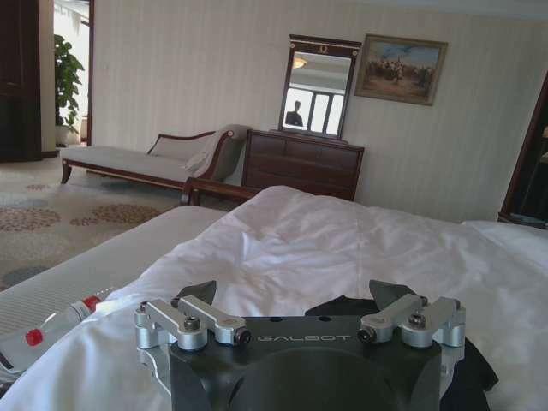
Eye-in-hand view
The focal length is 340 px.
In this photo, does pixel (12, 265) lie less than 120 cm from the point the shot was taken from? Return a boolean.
false
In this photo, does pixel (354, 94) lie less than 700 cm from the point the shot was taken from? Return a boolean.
true
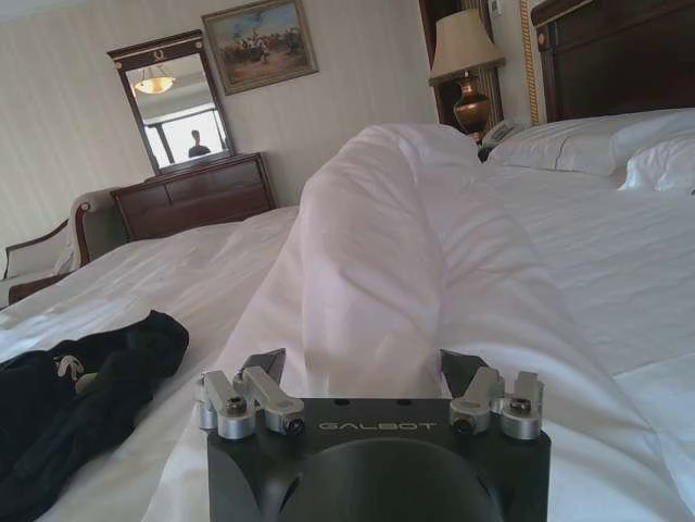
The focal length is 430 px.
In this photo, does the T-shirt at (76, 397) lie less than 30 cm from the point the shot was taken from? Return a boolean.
false
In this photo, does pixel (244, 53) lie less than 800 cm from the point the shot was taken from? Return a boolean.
true
